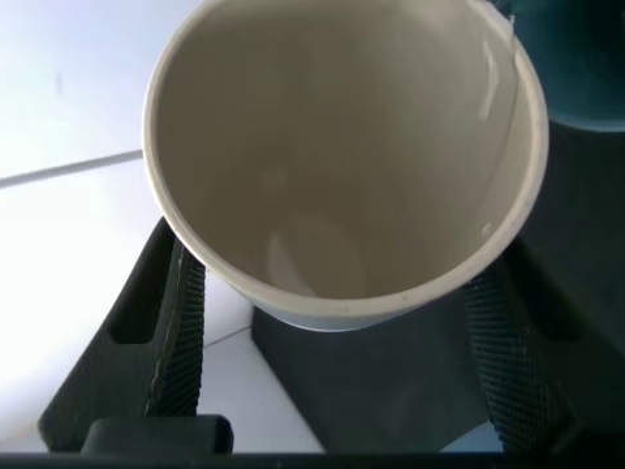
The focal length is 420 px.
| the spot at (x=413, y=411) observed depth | 37 centimeters |
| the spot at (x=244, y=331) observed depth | 70 centimeters |
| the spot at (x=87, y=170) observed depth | 34 centimeters |
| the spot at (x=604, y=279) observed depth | 21 centimeters |
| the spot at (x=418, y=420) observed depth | 37 centimeters |
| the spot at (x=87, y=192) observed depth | 36 centimeters |
